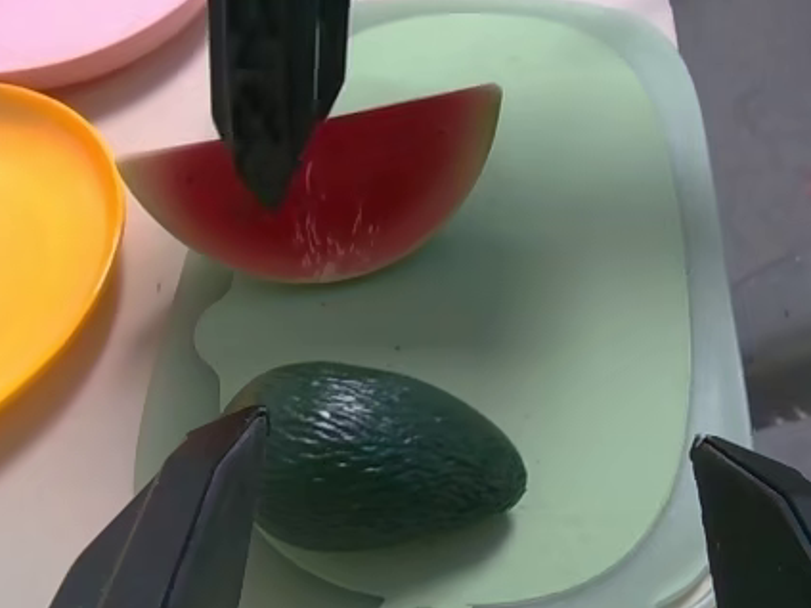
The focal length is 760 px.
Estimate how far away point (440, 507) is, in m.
0.203
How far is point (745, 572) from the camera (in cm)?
10.6
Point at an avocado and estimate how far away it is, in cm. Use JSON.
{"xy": [383, 461], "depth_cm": 19.3}
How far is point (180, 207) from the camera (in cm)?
24.6
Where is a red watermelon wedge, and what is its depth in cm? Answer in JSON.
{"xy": [387, 174], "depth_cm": 24.7}
